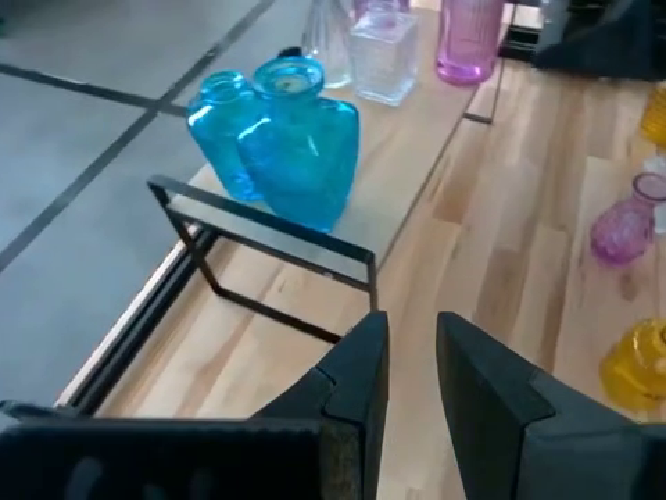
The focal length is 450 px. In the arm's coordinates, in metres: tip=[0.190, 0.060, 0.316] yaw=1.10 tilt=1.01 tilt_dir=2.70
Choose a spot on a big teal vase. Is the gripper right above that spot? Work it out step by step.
Big teal vase: at (299, 143)
Spot straight below the gripper: below the image
Error right in the image ≈ -0.066 m
Error up in the image ≈ 0.183 m
Image right, in the arm's axes = (cos(yaw), sin(yaw)) = (cos(1.10), sin(1.10)) = (0.454, 0.891)
Image up, in the arm's axes = (-sin(yaw), cos(yaw)) = (-0.891, 0.454)
Move = error right × image right + error up × image up = -0.066 × (0.454, 0.891) + 0.183 × (-0.891, 0.454) = (-0.193, 0.024) m
New position = tip + move = (0.190, 0.060) + (-0.193, 0.024) = (-0.003, 0.084) m
Length of the move = √((-0.193)² + 0.024²) = 0.194 m
Lined up (within 0.02 m)? 0.194 ≥ 0.02, so no
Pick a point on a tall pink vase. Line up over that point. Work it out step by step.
Tall pink vase: at (472, 67)
Spot straight below the gripper: below the image
Error right in the image ≈ 0.080 m
Error up in the image ≈ 0.384 m
Image right, in the arm's axes = (cos(yaw), sin(yaw)) = (cos(1.10), sin(1.10)) = (0.454, 0.891)
Image up, in the arm's axes = (-sin(yaw), cos(yaw)) = (-0.891, 0.454)
Move = error right × image right + error up × image up = 0.080 × (0.454, 0.891) + 0.384 × (-0.891, 0.454) = (-0.306, 0.246) m
New position = tip + move = (0.190, 0.060) + (-0.306, 0.246) = (-0.116, 0.306) m
Length of the move = √((-0.306)² + 0.246²) = 0.393 m
Already lined up (within 0.02 m)? 0.393 ≥ 0.02, so no
